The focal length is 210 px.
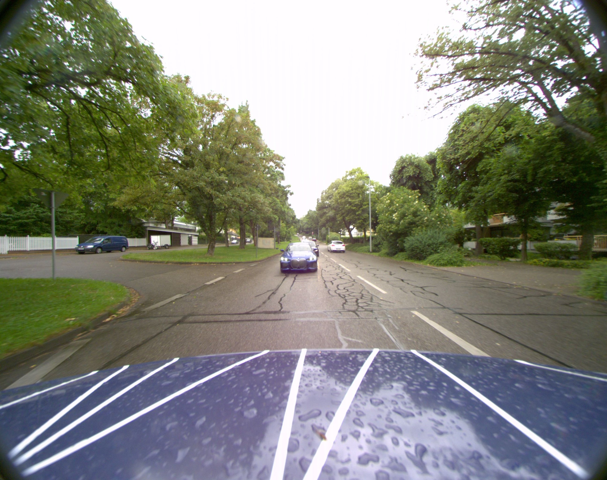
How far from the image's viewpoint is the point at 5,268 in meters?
10.7

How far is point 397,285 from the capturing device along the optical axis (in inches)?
295

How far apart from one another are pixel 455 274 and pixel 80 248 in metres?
30.1

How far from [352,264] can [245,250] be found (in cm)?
1733

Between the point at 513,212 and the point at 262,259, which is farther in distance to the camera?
the point at 262,259

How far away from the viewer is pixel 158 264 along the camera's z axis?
1370 cm

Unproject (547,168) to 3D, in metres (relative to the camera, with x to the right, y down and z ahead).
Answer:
(12.56, -3.84, 11.04)

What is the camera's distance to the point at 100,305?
17.5 feet

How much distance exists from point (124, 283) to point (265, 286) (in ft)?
18.3

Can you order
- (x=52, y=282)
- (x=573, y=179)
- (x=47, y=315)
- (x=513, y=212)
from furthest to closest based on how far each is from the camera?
(x=513, y=212)
(x=573, y=179)
(x=52, y=282)
(x=47, y=315)

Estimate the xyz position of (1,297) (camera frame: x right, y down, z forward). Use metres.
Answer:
(-8.04, 1.45, 5.66)

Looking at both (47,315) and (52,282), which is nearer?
(47,315)

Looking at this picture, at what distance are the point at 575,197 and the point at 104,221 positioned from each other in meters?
45.3

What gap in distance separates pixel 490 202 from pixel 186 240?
170 feet

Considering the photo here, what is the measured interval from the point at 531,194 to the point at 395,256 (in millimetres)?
8397

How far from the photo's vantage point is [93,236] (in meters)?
25.6

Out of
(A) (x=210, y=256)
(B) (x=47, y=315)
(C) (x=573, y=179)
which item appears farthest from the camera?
(A) (x=210, y=256)

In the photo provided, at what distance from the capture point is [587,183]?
1012 centimetres

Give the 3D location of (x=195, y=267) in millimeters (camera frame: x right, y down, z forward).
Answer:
(-6674, 1547, 12993)

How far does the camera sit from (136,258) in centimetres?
1532

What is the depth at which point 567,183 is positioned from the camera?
10423 mm

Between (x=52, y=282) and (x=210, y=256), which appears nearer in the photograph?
(x=52, y=282)

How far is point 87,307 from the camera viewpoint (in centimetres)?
525
